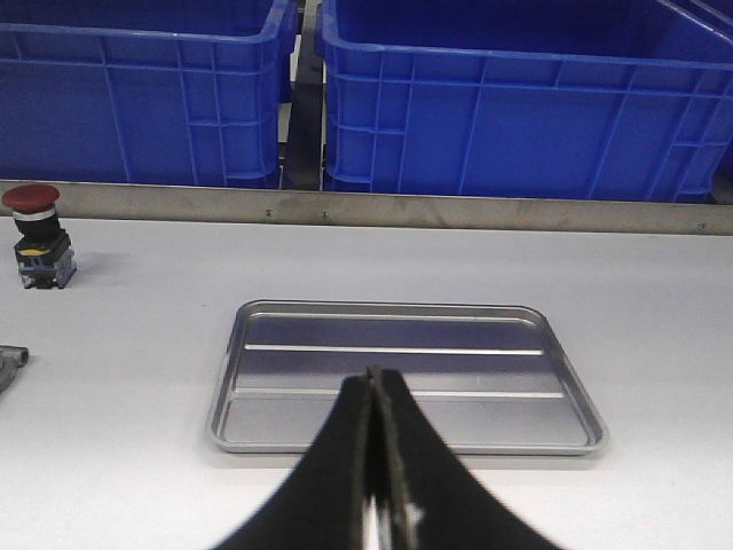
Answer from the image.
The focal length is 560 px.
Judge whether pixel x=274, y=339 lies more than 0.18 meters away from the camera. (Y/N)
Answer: Y
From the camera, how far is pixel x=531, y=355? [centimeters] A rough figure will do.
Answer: Around 41 centimeters.
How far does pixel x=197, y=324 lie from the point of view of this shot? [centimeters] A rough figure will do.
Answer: It's 43 centimeters away.
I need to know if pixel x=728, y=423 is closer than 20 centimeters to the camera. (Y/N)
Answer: N
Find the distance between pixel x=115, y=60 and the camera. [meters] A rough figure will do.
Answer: About 0.49 meters from the camera.
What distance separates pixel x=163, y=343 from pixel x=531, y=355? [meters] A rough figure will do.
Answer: approx 0.27 meters
